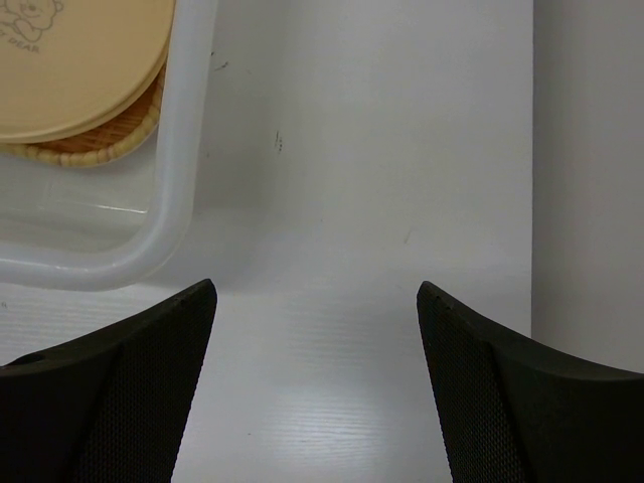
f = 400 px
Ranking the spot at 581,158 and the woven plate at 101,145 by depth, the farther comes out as the spot at 581,158.
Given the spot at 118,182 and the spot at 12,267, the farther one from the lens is the spot at 118,182.
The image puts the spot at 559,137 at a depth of thirty-six centimetres.
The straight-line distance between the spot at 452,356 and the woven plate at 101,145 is twenty-seven centimetres.
